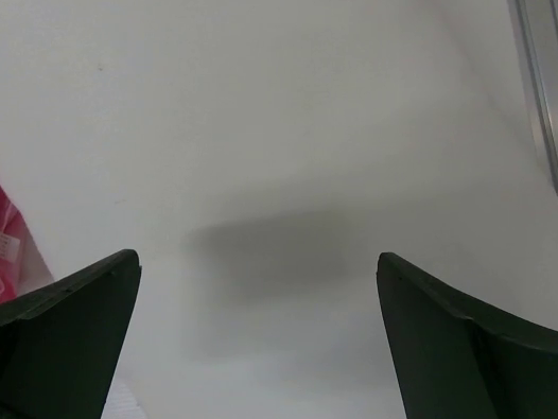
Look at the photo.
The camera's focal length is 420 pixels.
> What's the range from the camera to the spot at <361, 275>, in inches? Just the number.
8.6
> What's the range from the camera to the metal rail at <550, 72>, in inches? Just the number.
14.7
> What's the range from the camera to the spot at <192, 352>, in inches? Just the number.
8.8
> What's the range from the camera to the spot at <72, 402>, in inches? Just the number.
4.0
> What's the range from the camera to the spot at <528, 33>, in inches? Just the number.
14.4
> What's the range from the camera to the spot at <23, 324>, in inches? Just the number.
3.2
